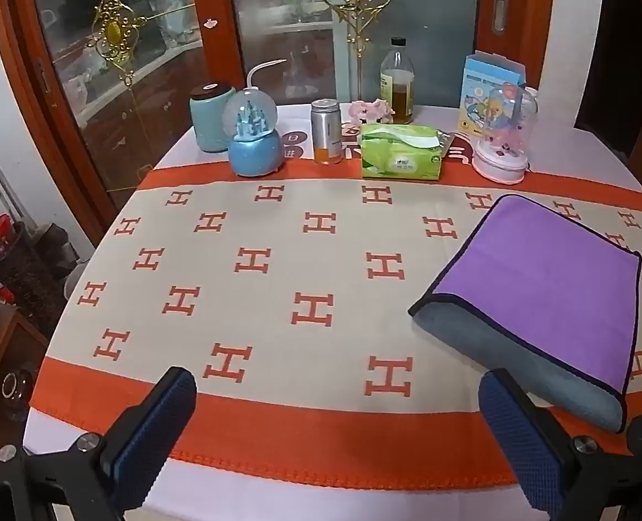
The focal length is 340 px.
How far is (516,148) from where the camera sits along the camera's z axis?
512 millimetres

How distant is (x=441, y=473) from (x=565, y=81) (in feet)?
3.211

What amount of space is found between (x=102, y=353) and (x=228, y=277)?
20.6 centimetres

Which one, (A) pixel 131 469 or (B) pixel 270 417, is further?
(B) pixel 270 417

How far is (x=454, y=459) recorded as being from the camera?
0.262 metres

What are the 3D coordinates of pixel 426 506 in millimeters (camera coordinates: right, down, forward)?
(94, 222, 236)

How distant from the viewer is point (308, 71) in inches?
32.09

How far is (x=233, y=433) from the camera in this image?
11.78 inches

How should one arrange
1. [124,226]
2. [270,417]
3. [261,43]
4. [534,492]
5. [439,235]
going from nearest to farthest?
[534,492]
[270,417]
[439,235]
[124,226]
[261,43]

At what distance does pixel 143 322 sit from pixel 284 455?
0.252m

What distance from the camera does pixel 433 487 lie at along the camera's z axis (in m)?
0.246

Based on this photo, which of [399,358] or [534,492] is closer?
[534,492]

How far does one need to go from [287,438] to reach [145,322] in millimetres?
240

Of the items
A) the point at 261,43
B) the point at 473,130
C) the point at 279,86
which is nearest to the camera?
the point at 473,130

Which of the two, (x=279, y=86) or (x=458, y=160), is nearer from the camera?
(x=458, y=160)

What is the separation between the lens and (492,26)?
61.8cm

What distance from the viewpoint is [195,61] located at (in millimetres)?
810

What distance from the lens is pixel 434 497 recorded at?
0.241m

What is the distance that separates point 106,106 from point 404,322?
116.3 cm

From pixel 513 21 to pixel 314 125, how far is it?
61.2cm

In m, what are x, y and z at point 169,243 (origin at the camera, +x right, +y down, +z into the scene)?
(-0.236, -0.027, 0.494)

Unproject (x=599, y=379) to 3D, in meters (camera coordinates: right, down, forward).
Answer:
(0.326, 0.137, 0.279)

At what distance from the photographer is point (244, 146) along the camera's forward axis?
550 mm
